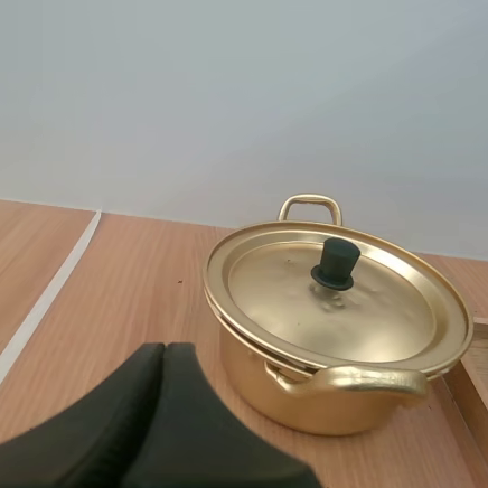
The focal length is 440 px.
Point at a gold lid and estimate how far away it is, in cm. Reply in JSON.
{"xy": [403, 318], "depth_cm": 27.0}
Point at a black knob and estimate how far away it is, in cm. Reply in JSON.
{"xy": [340, 254], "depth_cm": 27.1}
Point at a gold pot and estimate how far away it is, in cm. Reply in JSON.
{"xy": [340, 324], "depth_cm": 25.4}
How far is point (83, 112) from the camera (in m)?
0.444
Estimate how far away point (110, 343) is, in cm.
32.4
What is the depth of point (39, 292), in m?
0.365
